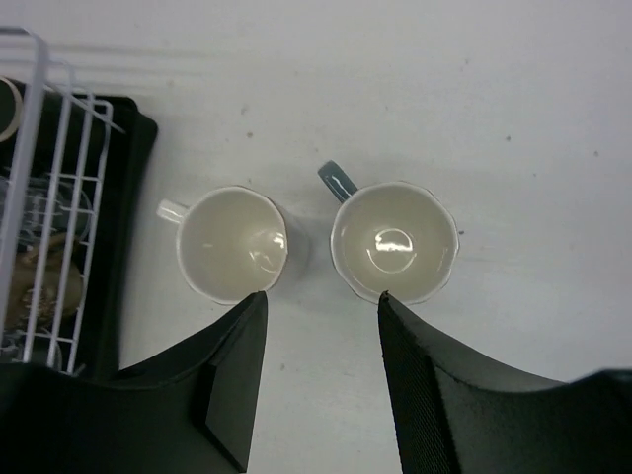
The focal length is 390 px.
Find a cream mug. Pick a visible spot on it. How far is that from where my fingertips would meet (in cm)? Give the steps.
Where the fingertips would meet: pixel (320, 290), depth ≈ 14.9 cm
Cream mug: pixel (393, 242), depth ≈ 35.8 cm
Forward = object depth - fingertip depth = 35.8 - 14.9 = 20.9 cm
Right of the fingertips ≈ 6.6 cm
Down from the fingertips ≈ -1.9 cm
Distance = sqrt(forward^2 + right^2 + down^2) = sqrt(20.9^2 + 6.6^2 + (-1.9)^2) = 22.0 cm
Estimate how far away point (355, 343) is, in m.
0.36
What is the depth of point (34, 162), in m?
0.30
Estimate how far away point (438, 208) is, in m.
0.25
